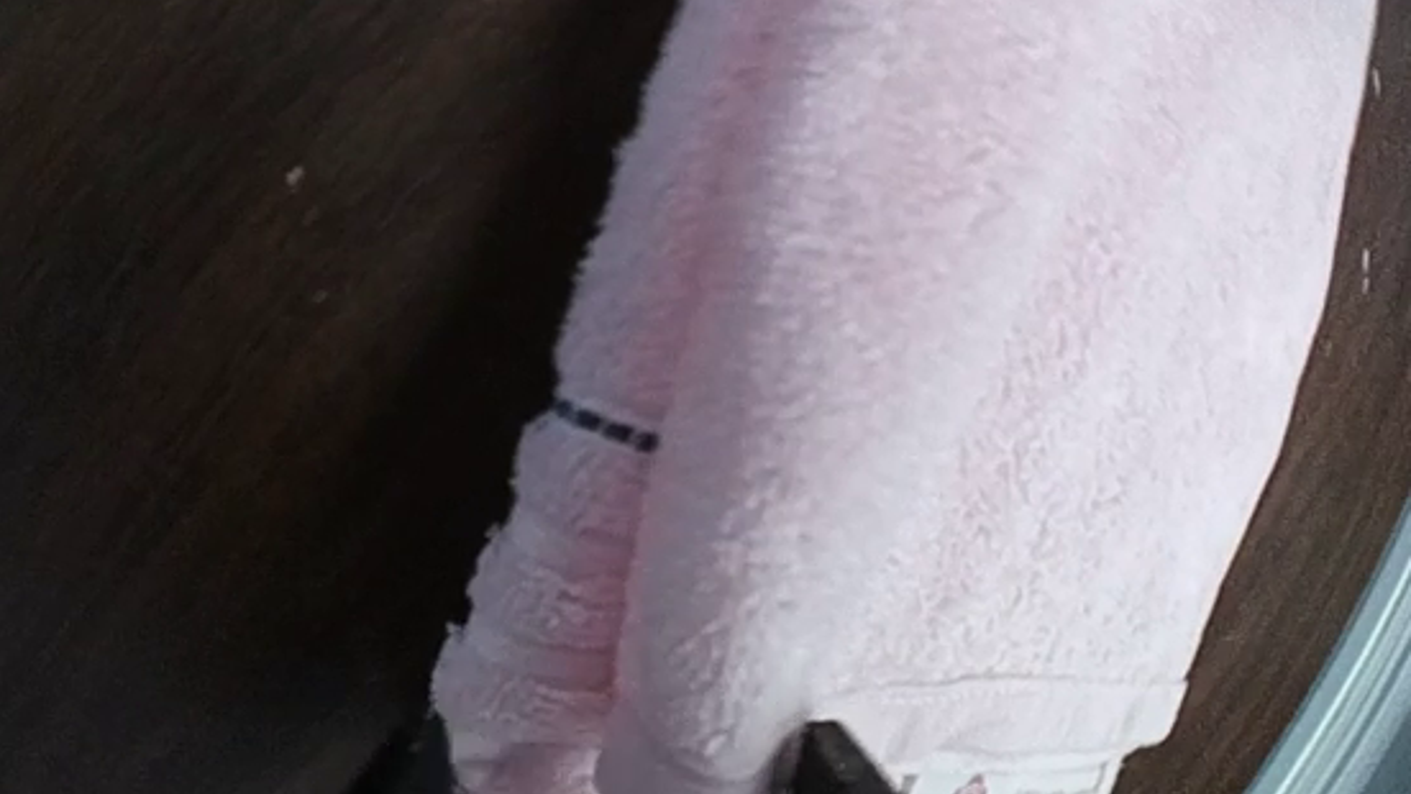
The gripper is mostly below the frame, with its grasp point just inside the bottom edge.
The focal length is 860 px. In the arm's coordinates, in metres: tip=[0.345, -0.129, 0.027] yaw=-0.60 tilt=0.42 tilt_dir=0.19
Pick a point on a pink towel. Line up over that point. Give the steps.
Pink towel: pixel (953, 285)
Where the gripper would land: (623, 765)
Error right in the image ~ 0.031 m
Error up in the image ~ 0.056 m
Image right, in the arm's axes = (cos(yaw), sin(yaw)) = (cos(-0.60), sin(-0.60)) = (0.825, -0.565)
Image up, in the arm's axes = (-sin(yaw), cos(yaw)) = (0.565, 0.825)
Move = error right * image right + error up * image up = 0.031 * (0.825, -0.565) + 0.056 * (0.565, 0.825) = (0.057, 0.029) m
New position = tip + move = (0.345, -0.129) + (0.057, 0.029) = (0.402, -0.100) m
Distance to move = sqrt(0.057**2 + 0.029**2) = 0.064 m
Lined up already (within 0.02 m)? 0.064 >= 0.02, so no
